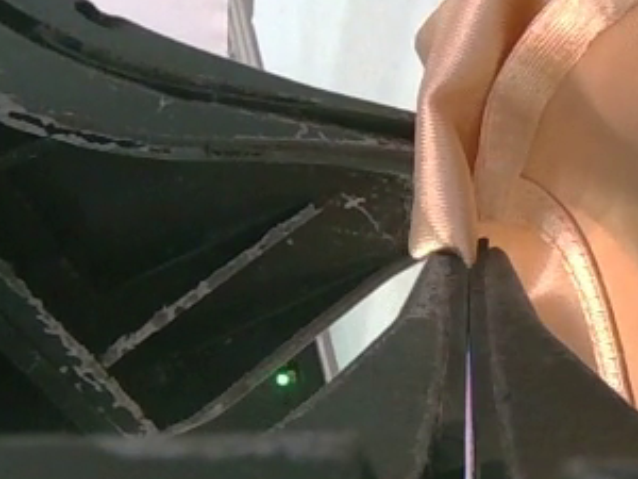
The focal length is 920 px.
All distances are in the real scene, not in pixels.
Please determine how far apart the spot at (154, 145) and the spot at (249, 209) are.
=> 2.3 centimeters.
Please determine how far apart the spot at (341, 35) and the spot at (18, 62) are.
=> 22.9 centimeters.
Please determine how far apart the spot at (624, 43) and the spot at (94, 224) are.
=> 8.9 centimeters.
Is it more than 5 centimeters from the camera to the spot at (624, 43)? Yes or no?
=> Yes.
